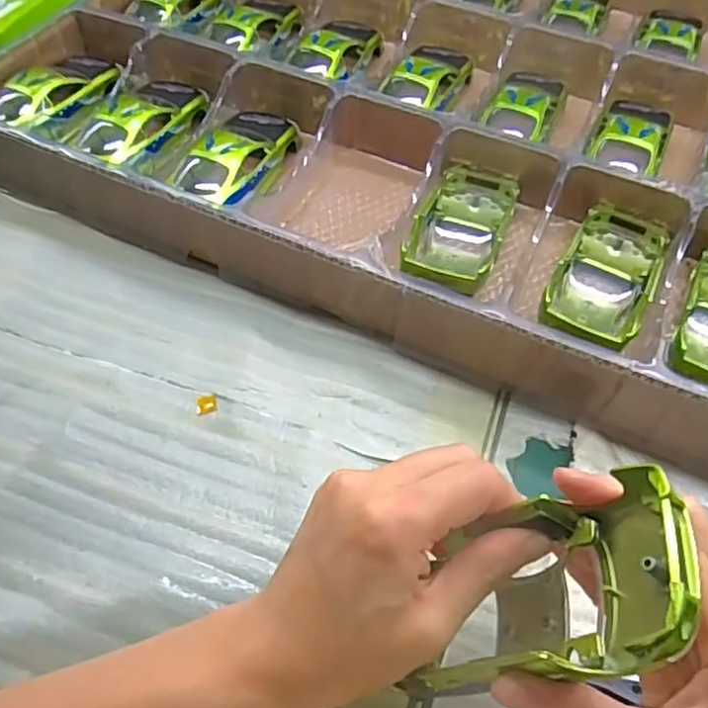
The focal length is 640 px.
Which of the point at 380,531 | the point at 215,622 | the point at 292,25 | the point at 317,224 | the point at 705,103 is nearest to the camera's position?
the point at 380,531

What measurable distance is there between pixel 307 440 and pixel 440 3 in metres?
0.39

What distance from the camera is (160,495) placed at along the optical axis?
12.54 inches

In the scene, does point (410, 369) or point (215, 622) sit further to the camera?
point (410, 369)

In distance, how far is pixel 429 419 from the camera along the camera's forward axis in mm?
354

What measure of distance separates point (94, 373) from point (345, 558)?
22.4cm

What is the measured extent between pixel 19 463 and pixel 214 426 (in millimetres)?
102

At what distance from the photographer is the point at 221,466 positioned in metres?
0.33

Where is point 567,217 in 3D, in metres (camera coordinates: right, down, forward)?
(0.142, -0.091, 0.434)

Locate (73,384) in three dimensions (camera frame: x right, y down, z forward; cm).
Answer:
(-15.9, 1.7, 35.5)

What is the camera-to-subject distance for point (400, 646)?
0.651 feet

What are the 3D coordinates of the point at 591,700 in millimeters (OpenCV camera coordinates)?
(68, 100, 182)

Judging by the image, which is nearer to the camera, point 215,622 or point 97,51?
point 215,622

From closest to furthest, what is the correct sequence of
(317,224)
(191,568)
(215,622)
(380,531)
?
(380,531) < (215,622) < (191,568) < (317,224)

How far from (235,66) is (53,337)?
23.3 centimetres

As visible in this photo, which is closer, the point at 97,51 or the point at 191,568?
the point at 191,568

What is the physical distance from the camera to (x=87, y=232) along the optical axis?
1.405 ft

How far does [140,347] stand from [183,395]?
45 millimetres

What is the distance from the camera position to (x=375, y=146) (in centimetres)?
46.8

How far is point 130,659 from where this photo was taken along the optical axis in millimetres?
226

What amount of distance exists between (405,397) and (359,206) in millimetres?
160

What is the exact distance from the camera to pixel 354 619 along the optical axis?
7.78 inches

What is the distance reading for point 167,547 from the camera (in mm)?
302
